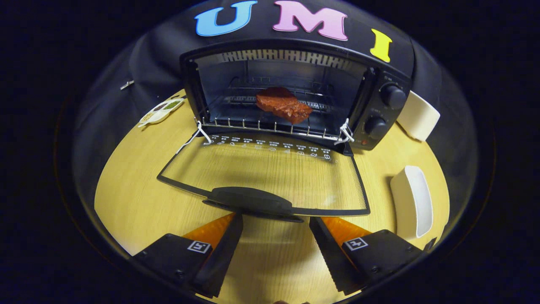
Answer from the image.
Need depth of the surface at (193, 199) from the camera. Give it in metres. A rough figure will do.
0.17
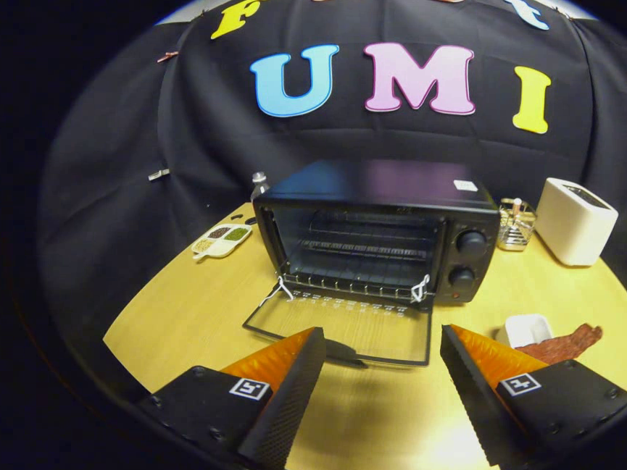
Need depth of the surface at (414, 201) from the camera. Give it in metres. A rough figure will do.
0.25
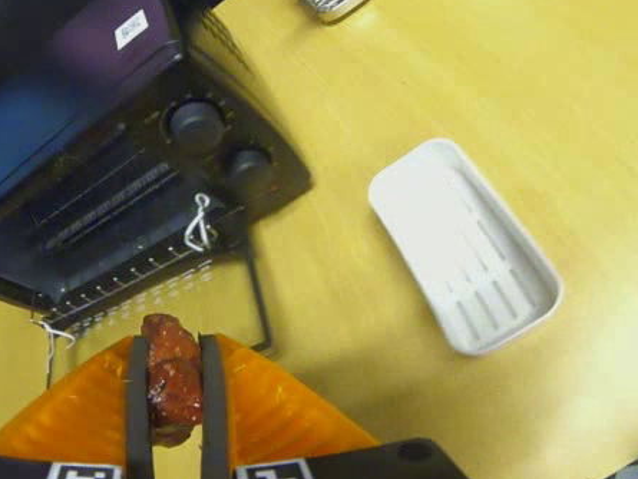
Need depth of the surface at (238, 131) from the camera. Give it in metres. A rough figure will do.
0.30
